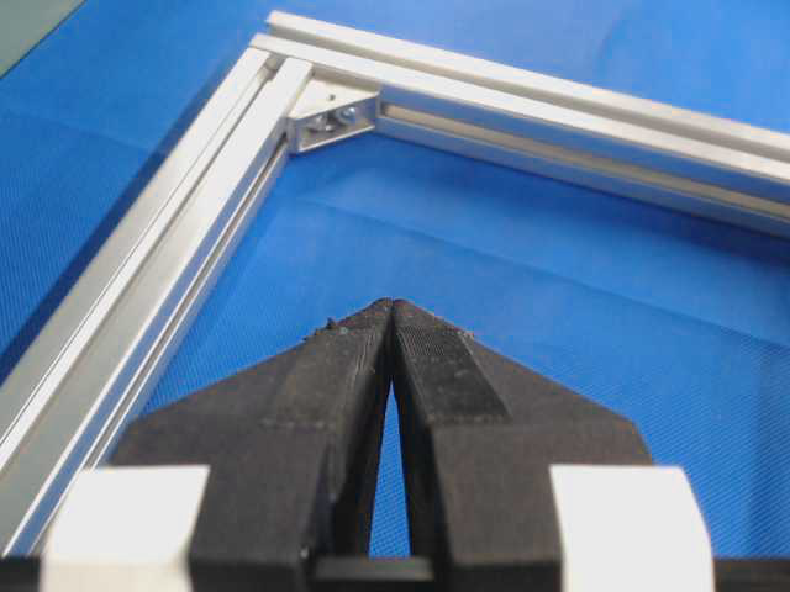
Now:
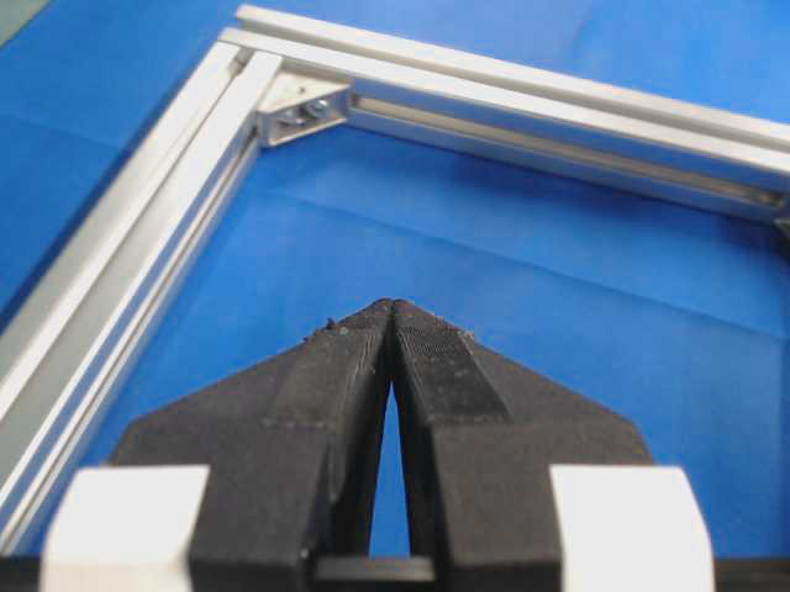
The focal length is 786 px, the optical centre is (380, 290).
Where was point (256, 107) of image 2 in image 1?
[286, 114]
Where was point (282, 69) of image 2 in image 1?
[311, 76]
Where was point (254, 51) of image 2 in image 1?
[285, 57]
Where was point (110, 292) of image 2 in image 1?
[145, 293]
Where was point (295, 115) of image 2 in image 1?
[324, 122]
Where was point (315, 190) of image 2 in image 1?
[343, 196]
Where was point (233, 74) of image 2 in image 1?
[264, 80]
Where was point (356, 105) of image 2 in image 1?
[384, 113]
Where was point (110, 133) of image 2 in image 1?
[141, 136]
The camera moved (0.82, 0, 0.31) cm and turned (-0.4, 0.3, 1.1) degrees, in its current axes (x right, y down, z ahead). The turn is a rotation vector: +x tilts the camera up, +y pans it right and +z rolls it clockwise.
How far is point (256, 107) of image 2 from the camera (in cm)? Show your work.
In image 1: (286, 114)
Lens distortion: small
With the camera's turn undone = (286, 114) rotated by (0.4, -0.3, -1.1) degrees = (278, 110)
Shift in x = 278 − 256 = 22 px
Pixels from centre = 278 − 380 = -102 px
Depth = (focal length × move right − pixels from centre × move ahead) ÷ shift = (786 × 0.82 − (-102) × 0.31) ÷ 22 = (644.52 − (-31.62)) ÷ 22 = 676.14 ÷ 22 = 30.7 cm
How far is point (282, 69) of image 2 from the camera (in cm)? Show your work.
In image 1: (311, 76)
Lens distortion: small
With the camera's turn undone = (311, 76) rotated by (0.4, -0.3, -1.1) degrees = (303, 71)
Shift in x = 303 − 282 = 21 px
Pixels from centre = 303 − 380 = -77 px
Depth = (focal length × move right − pixels from centre × move ahead) ÷ shift = (786 × 0.82 − (-77) × 0.31) ÷ 21 = (644.52 − (-23.87)) ÷ 21 = 668.39 ÷ 21 = 31.8 cm
